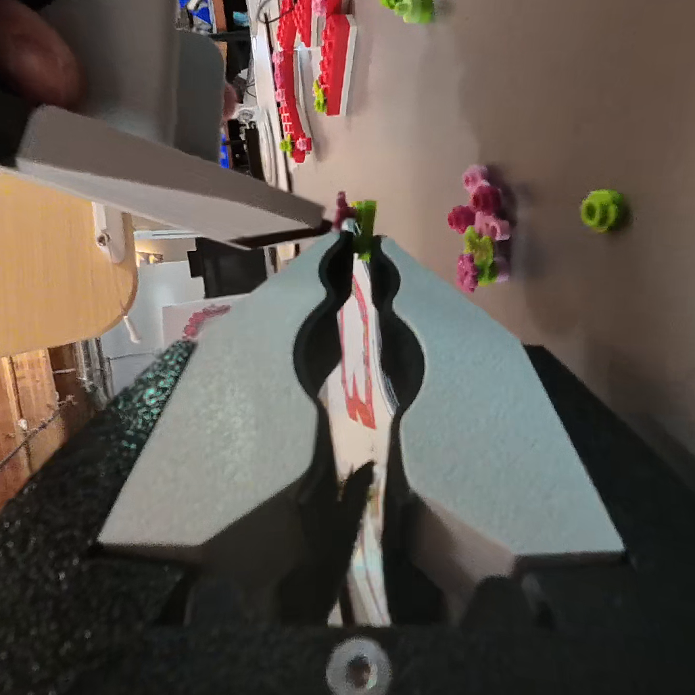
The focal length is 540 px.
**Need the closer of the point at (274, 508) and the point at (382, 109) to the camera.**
the point at (274, 508)

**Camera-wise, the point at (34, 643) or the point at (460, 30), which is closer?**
the point at (34, 643)

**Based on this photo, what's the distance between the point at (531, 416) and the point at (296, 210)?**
7 cm

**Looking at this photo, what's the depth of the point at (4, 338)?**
49 cm

